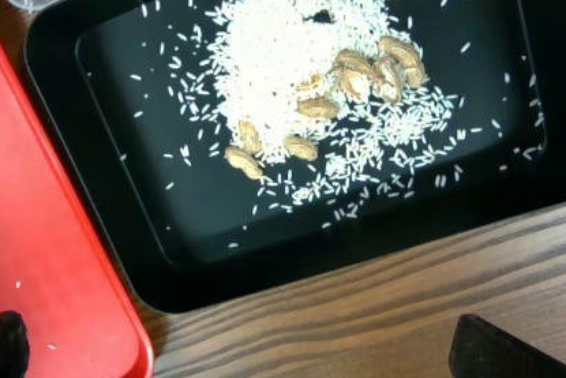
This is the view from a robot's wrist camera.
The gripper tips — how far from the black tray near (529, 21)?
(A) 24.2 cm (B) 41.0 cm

A

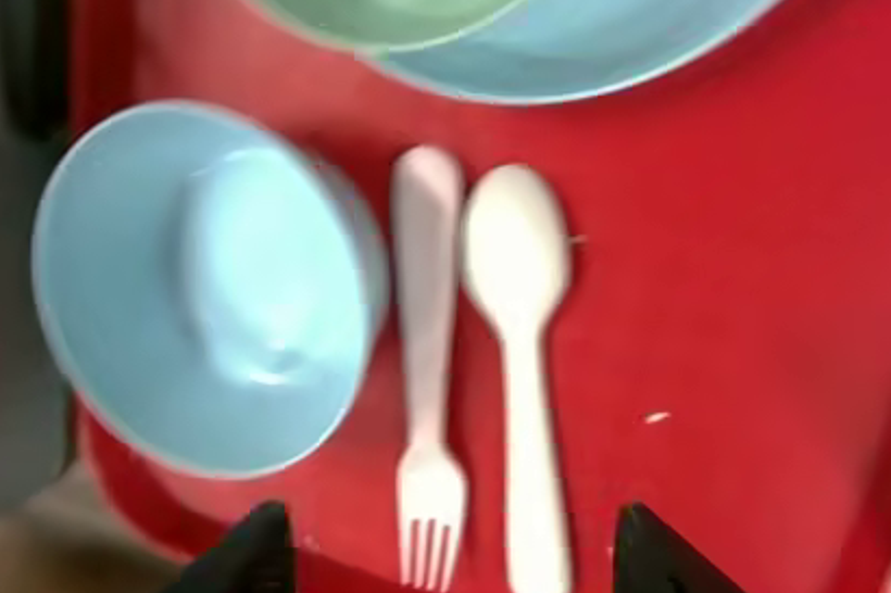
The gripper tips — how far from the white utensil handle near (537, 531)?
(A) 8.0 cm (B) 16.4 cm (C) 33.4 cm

B

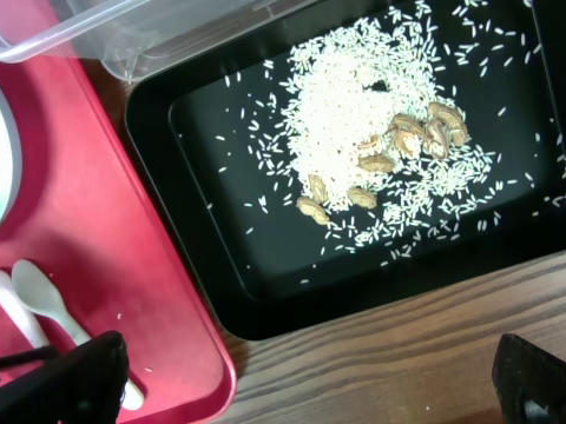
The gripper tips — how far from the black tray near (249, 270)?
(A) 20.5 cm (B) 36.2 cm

A

